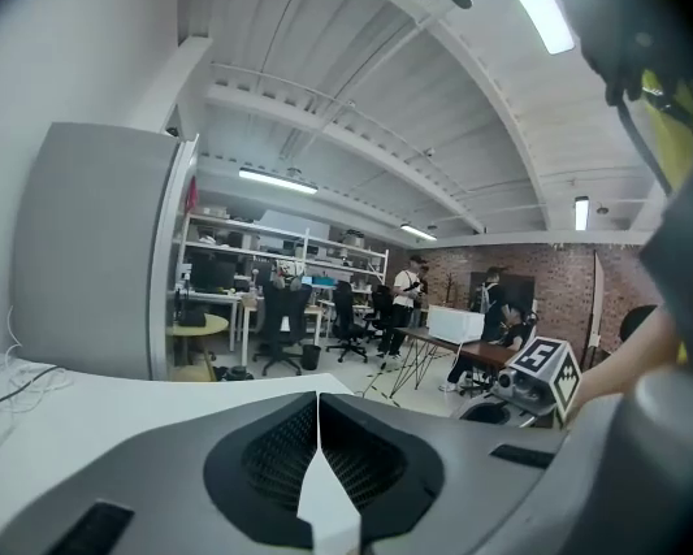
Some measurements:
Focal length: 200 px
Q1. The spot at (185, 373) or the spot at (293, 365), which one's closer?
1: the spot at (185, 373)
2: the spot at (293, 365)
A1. 1

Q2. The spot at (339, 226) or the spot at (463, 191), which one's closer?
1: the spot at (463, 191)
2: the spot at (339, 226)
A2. 1

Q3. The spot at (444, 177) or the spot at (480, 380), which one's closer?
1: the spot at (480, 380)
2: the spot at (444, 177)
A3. 1

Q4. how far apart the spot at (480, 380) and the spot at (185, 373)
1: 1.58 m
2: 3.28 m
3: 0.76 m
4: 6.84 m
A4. 2

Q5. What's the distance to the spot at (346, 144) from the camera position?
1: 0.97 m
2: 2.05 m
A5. 2

